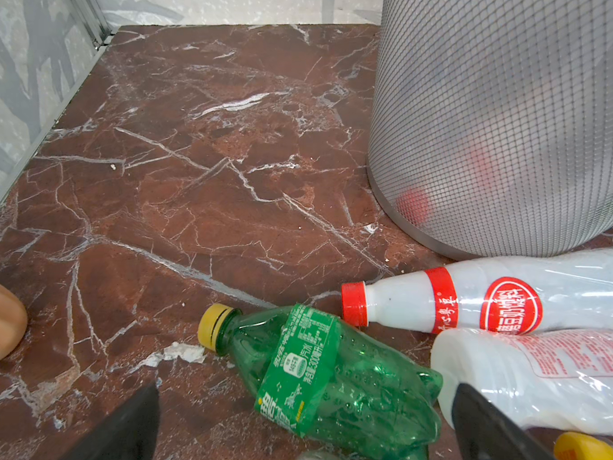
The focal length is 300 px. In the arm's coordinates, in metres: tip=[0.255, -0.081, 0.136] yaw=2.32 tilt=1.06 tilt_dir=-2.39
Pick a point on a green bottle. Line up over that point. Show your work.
Green bottle: pixel (337, 387)
Spot straight below the gripper: (302, 427)
Offset right in the picture ≈ 0.021 m
Offset up in the picture ≈ 0.018 m
Picture right, in the arm's axes = (cos(yaw), sin(yaw)) = (cos(2.32), sin(2.32)) = (-0.681, 0.732)
Picture up, in the arm's axes = (-sin(yaw), cos(yaw)) = (-0.732, -0.681)
Move = offset right × picture right + offset up × picture up = 0.021 × (-0.681, 0.732) + 0.018 × (-0.732, -0.681) = (-0.027, 0.003) m
New position = tip + move = (0.255, -0.081) + (-0.027, 0.003) = (0.228, -0.078) m
Length of the move = √((-0.027)² + 0.003²) = 0.027 m
Already lined up (within 0.02 m)? 0.027 ≥ 0.02, so no
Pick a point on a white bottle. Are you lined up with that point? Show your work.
White bottle: pixel (591, 381)
Spot straight below the gripper: (302, 427)
Offset right in the picture ≈ 0.156 m
Offset up in the picture ≈ 0.016 m
Picture right, in the arm's axes = (cos(yaw), sin(yaw)) = (cos(2.32), sin(2.32)) = (-0.681, 0.732)
Picture up, in the arm's axes = (-sin(yaw), cos(yaw)) = (-0.732, -0.681)
Move = offset right × picture right + offset up × picture up = 0.156 × (-0.681, 0.732) + 0.016 × (-0.732, -0.681) = (-0.118, 0.103) m
New position = tip + move = (0.255, -0.081) + (-0.118, 0.103) = (0.137, 0.022) m
Length of the move = √((-0.118)² + 0.103²) = 0.157 m
Lined up (within 0.02 m)? 0.157 ≥ 0.02, so no
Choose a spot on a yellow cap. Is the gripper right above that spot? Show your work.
Yellow cap: pixel (588, 456)
Spot straight below the gripper: (302, 427)
Offset right in the picture ≈ 0.149 m
Offset up in the picture ≈ -0.014 m
Picture right, in the arm's axes = (cos(yaw), sin(yaw)) = (cos(2.32), sin(2.32)) = (-0.681, 0.732)
Picture up, in the arm's axes = (-sin(yaw), cos(yaw)) = (-0.732, -0.681)
Move = offset right × picture right + offset up × picture up = 0.149 × (-0.681, 0.732) + (-0.014) × (-0.732, -0.681) = (-0.091, 0.119) m
New position = tip + move = (0.255, -0.081) + (-0.091, 0.119) = (0.164, 0.038) m
Length of the move = √((-0.091)² + 0.119²) = 0.150 m
Lined up (within 0.02 m)? 0.150 ≥ 0.02, so no
